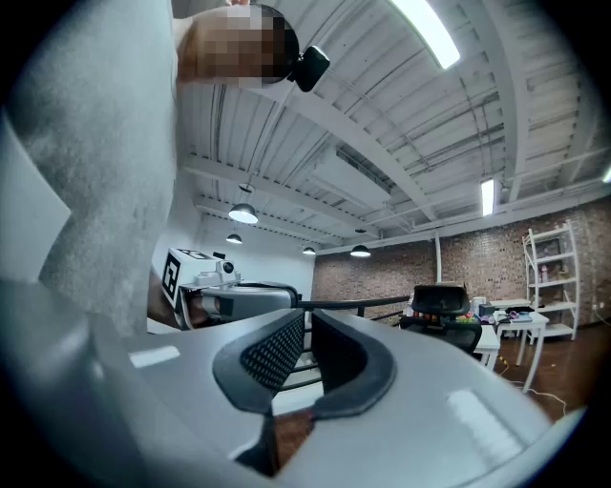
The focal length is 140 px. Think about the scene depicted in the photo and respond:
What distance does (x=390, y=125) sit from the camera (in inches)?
53.30

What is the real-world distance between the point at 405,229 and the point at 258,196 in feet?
13.200

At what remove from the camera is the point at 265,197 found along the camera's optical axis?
11.818 feet

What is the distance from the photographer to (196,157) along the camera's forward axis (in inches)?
82.61

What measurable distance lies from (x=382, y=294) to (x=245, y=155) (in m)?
5.117

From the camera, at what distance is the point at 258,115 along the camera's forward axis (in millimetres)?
1460

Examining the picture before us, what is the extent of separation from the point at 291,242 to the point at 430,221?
5.383 meters

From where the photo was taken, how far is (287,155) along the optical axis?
2.158 metres

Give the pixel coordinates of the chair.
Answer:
[445,315]

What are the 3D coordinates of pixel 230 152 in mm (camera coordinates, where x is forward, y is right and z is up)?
(2120, -1337, 1524)

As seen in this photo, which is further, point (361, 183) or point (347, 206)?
point (347, 206)

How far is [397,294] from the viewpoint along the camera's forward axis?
3.707 metres

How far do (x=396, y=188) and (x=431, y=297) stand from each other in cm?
256.3

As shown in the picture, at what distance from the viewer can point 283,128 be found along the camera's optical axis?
1652mm

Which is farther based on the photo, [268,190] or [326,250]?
[326,250]

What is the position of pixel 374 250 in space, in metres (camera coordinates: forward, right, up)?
(4.802, 2.406, -0.374)

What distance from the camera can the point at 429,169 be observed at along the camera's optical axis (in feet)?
5.944
